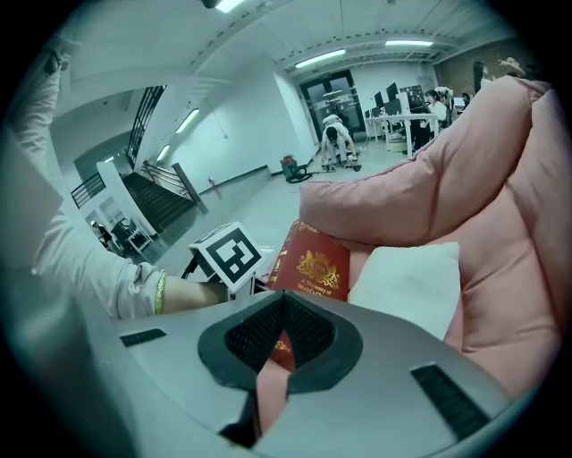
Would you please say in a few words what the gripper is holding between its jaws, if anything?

Nothing, it seems empty

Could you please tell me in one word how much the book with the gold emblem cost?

Unknown

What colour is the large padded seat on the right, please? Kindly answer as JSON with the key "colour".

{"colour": "pink"}

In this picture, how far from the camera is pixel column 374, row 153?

2.31 m

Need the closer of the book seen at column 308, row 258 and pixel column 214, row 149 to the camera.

The book seen at column 308, row 258

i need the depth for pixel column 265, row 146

2.99 m

